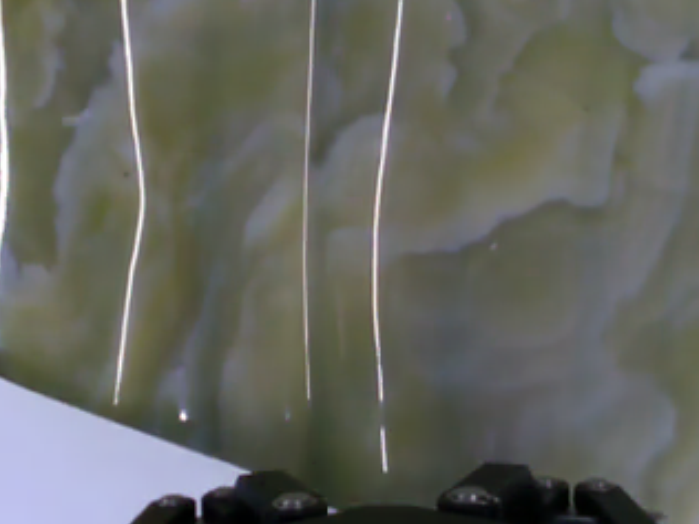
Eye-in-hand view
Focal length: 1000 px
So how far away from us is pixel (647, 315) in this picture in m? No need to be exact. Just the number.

0.27

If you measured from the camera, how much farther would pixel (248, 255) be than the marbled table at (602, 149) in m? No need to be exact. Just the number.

0.04

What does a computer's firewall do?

Filters network traffic

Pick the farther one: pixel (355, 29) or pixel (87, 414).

pixel (87, 414)

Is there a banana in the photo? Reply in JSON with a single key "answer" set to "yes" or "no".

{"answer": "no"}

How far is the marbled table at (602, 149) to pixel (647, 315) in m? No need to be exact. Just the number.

0.05

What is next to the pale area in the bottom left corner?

A glossy green marbled surface is next to the pale area.

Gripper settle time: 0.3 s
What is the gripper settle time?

The gripper settle time is 0.3 s.

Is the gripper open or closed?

The gripper looks open, with a gap between its two black fingers.

